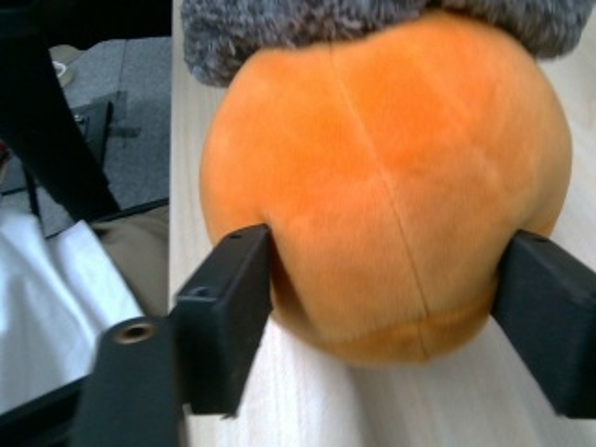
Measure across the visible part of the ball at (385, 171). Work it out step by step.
True size ≈ 8.0 cm
Edges: (357, 42), (427, 359)
Apparent size = √((427 − 357)² + (359 − 42)²) = 325 px
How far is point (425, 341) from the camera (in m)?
0.093
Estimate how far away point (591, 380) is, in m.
0.071
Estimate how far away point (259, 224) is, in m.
0.096
